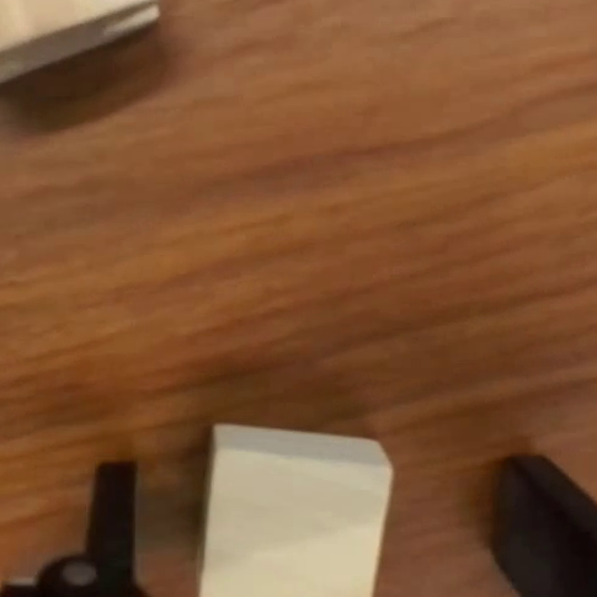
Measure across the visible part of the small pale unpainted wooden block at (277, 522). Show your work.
Real size ≈ 2.9 cm
Edges: (206, 515), (381, 533)
Size in pixels = √((381 - 206)² + (533 - 515)²) = 176 px
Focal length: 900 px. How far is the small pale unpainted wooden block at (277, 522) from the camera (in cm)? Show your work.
Distance from the camera = focal length × real size / size in pixels = 900 × 2.9 / 176 = 14.8 cm
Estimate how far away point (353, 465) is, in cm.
14.7
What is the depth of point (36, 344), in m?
0.162
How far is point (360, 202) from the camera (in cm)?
15.4
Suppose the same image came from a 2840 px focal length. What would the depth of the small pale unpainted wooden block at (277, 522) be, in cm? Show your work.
Distance from the camera = focal length × real size / size in pixels = 2840 × 2.9 / 176 = 46.8 cm
